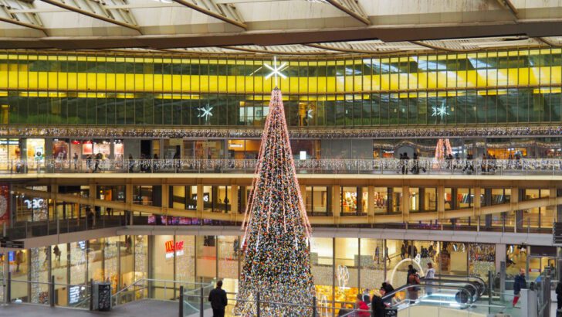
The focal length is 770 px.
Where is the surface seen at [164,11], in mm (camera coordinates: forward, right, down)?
(27594, -4192, -5244)

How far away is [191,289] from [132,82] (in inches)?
1225

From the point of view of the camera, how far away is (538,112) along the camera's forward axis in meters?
45.7

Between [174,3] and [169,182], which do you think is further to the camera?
[169,182]

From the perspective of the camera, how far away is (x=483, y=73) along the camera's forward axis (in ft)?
153

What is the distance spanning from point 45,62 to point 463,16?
3149 cm

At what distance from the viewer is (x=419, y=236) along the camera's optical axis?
44.3 meters

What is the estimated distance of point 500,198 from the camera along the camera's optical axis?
43.1 m

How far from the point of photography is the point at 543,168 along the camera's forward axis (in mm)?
38375

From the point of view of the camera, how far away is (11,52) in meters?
47.2

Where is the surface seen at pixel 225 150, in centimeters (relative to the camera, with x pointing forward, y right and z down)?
(5162, -370, -54)

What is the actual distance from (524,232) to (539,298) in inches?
878

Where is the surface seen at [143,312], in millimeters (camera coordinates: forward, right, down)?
(20906, -3721, 4183)

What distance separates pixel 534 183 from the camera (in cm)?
4197

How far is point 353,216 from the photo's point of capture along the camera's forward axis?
4438 centimetres

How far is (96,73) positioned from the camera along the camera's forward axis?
4878cm

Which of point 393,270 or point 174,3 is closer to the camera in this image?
point 174,3

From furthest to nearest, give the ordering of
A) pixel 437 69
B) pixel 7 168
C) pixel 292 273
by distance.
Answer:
pixel 437 69, pixel 7 168, pixel 292 273

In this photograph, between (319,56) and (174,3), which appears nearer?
(174,3)

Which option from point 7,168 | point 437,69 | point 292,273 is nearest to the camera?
point 292,273

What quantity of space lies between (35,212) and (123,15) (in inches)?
836

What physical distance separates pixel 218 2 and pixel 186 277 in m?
25.6

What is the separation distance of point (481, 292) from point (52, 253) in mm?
27703
